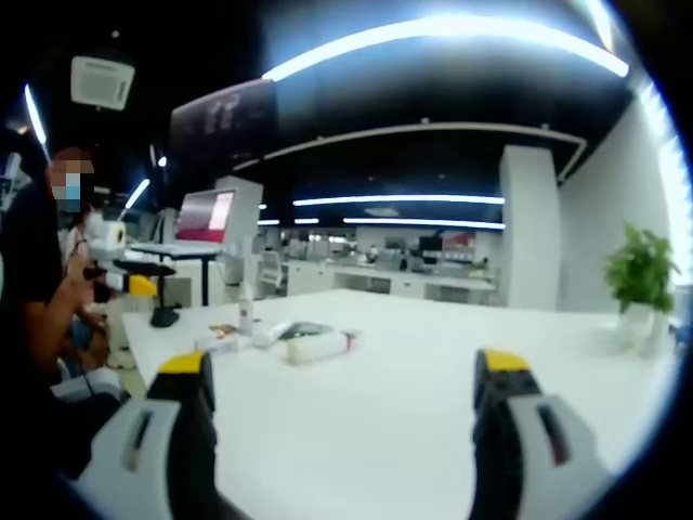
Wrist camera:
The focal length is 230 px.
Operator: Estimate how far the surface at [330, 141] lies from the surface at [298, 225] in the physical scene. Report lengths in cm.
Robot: 250
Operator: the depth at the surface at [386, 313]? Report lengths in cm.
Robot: 81
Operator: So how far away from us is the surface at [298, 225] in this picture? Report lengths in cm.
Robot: 519
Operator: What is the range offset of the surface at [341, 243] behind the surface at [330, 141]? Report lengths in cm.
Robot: 195
